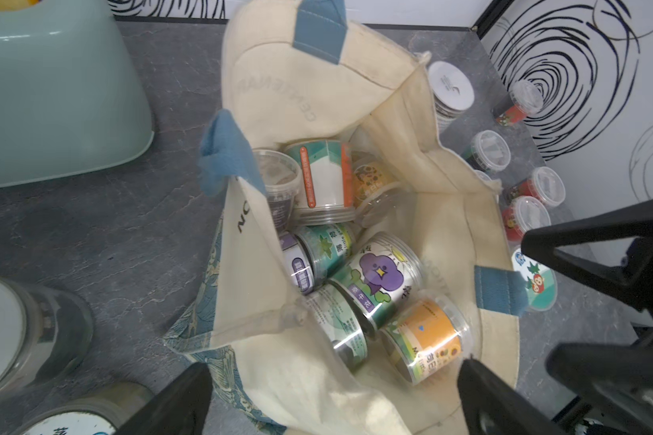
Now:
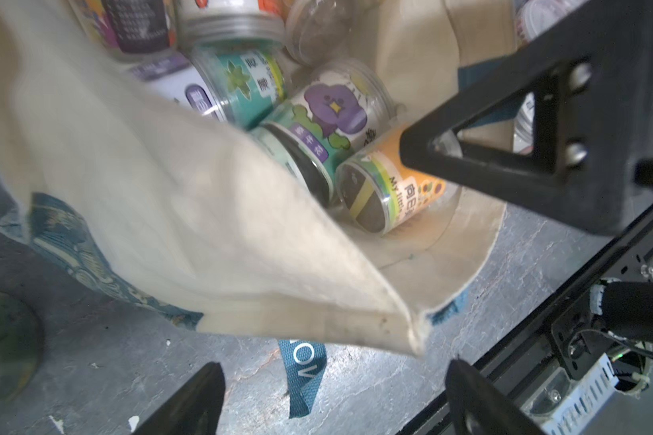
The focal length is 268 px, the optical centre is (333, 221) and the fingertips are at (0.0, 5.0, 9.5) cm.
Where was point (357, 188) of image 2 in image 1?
[391, 349]
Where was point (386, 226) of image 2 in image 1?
[413, 381]
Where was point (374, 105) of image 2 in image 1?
[409, 270]
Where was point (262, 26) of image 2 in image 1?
[344, 216]
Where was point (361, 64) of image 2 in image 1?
[400, 241]
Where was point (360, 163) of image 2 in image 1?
[391, 334]
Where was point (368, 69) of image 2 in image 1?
[405, 245]
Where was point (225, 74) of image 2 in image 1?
[318, 244]
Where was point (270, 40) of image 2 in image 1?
[346, 221]
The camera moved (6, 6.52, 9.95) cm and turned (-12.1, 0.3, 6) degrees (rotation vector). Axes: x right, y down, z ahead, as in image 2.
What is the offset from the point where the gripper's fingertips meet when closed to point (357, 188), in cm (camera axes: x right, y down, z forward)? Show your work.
Same point in image 1: (391, 349)
Lens distortion: small, but non-square pixels can throw off triangulation
Estimated depth ≈ 16.4 cm
Right of the camera = (x - centre x) * depth / focal length = (357 - 333) * 16.4 / 268 = 1.5 cm
Down from the camera = (y - centre y) * depth / focal length = (188 - 221) * 16.4 / 268 = -2.0 cm
From the fingertips = (right, down, depth) - fingertips = (1.5, -2.0, 16.4) - (0.0, 5.0, 9.5) = (1.5, -7.0, 6.9) cm
Between the fingers? no
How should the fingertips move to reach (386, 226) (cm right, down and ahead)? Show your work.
Same point in image 1: (413, 381)
Lens distortion: small, but non-square pixels can throw off triangulation
Estimated depth ≈ 16.2 cm
Right of the camera = (x - centre x) * depth / focal length = (386 - 333) * 16.2 / 268 = 3.2 cm
Down from the camera = (y - centre y) * depth / focal length = (226 - 221) * 16.2 / 268 = 0.3 cm
From the fingertips = (right, down, depth) - fingertips = (3.2, 0.3, 16.2) - (0.0, 5.0, 9.5) = (3.2, -4.7, 6.7) cm
Between the fingers? no
